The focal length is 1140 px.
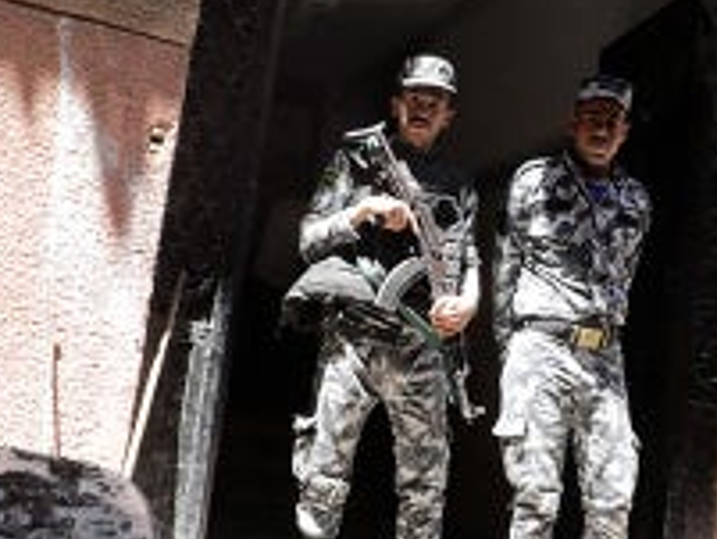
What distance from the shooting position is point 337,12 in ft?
25.2

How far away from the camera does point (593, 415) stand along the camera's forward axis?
3.71 metres

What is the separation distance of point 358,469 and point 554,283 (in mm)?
3299

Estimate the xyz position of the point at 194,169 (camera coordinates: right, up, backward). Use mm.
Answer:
(-486, 305, -3500)

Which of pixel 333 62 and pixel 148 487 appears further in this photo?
pixel 333 62

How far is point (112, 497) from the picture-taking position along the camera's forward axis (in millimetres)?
1384

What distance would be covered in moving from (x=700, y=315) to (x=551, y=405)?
821 mm

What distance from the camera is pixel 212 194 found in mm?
3511

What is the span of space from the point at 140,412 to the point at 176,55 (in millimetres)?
1045

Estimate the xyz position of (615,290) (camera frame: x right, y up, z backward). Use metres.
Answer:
(0.86, -0.07, -3.78)

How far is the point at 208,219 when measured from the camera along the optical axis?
3510 millimetres

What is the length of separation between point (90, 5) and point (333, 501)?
5.32 feet

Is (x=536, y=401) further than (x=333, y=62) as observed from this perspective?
No

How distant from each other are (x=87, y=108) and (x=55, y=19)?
269 millimetres

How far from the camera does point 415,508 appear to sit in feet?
11.7

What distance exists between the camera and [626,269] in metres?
3.82

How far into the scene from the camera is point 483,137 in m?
6.43

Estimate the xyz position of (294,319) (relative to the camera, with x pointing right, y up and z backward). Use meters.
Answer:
(-0.19, -0.15, -3.64)

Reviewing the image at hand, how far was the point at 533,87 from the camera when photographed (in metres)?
6.09

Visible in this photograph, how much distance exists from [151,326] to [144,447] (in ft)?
1.15
